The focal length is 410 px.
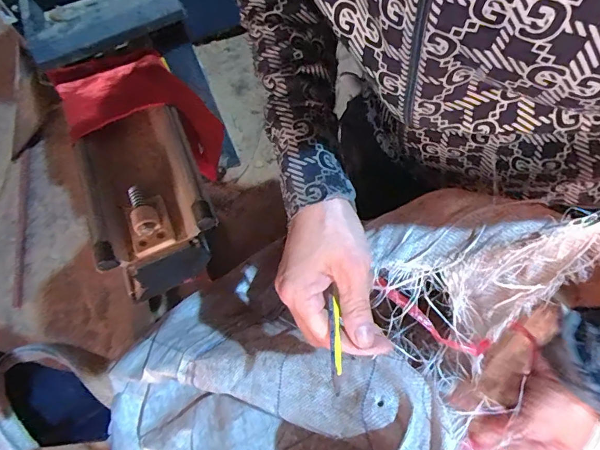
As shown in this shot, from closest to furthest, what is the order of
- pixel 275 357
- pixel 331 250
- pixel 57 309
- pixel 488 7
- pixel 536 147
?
1. pixel 488 7
2. pixel 331 250
3. pixel 536 147
4. pixel 275 357
5. pixel 57 309

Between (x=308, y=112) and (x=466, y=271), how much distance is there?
0.17m

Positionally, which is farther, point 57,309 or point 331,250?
point 57,309

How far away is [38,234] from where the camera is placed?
1408 mm

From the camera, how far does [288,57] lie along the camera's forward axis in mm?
328

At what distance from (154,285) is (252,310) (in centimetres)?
14.5

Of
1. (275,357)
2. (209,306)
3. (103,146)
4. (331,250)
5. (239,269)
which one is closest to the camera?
(331,250)

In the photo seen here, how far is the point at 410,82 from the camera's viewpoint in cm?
24.9

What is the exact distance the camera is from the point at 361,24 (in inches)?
9.56

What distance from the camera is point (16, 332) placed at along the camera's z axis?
1221 mm

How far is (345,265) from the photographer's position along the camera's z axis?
0.28 metres

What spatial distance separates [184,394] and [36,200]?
4.047 ft

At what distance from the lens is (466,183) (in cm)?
39.4

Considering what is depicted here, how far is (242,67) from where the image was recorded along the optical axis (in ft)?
5.16

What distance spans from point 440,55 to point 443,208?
16.4 cm

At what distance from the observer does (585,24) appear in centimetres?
16.9

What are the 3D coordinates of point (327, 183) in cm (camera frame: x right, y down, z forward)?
(1.9, -2.9, 29.1)

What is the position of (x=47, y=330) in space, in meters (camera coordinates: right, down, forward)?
(-0.738, 0.309, 1.212)

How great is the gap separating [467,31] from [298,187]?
0.477 feet

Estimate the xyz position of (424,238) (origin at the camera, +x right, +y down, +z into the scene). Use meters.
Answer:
(0.102, 0.011, 0.336)

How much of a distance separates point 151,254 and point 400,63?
0.38m

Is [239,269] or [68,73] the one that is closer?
[68,73]

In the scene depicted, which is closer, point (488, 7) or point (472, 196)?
point (488, 7)
